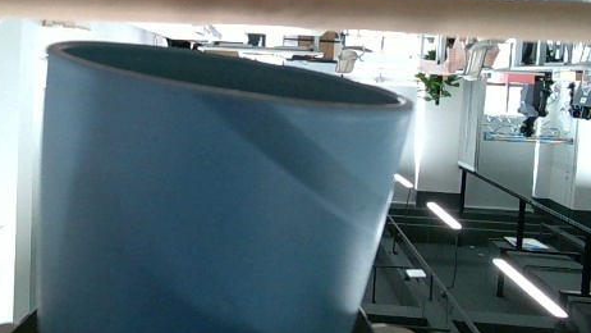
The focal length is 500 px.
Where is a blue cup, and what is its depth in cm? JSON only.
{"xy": [216, 187], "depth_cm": 7.8}
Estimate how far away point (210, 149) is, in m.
0.08
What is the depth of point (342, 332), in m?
0.10
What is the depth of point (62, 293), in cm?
9.6
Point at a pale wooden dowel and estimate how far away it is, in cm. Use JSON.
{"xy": [567, 21], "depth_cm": 14.8}
